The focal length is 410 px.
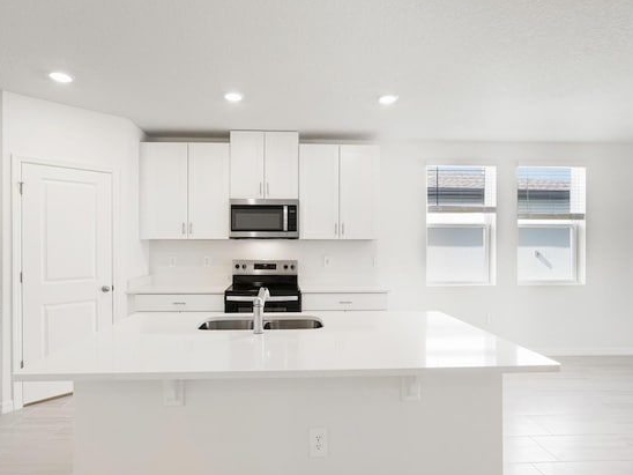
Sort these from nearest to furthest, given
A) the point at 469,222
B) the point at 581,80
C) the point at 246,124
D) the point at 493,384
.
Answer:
the point at 493,384
the point at 581,80
the point at 246,124
the point at 469,222

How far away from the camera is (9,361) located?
298 centimetres

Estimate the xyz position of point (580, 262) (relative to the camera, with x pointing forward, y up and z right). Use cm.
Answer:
(477, -29, 301)

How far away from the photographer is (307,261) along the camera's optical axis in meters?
4.42

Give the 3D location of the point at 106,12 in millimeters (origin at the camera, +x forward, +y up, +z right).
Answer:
(1926, 1071, -997)

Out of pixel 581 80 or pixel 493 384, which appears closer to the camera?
pixel 493 384

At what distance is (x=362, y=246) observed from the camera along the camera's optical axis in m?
4.50

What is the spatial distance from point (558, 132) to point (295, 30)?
334 cm

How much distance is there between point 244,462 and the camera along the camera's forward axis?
5.97 ft

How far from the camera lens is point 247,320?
7.97 ft

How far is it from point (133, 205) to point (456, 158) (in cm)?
342

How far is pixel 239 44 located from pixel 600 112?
10.3ft

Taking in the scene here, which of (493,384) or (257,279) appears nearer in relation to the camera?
(493,384)

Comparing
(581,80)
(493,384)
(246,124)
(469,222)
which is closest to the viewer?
(493,384)

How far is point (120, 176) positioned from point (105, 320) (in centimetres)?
128

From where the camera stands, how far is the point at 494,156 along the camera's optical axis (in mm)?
4643

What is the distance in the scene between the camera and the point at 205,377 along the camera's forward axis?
4.92ft

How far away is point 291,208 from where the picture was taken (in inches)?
157

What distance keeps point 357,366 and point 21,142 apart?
3070 millimetres

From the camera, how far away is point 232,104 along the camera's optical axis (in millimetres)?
3278

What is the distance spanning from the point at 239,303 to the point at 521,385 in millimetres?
2569

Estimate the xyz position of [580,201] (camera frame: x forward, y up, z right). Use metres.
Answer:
(4.78, 0.41, 3.01)
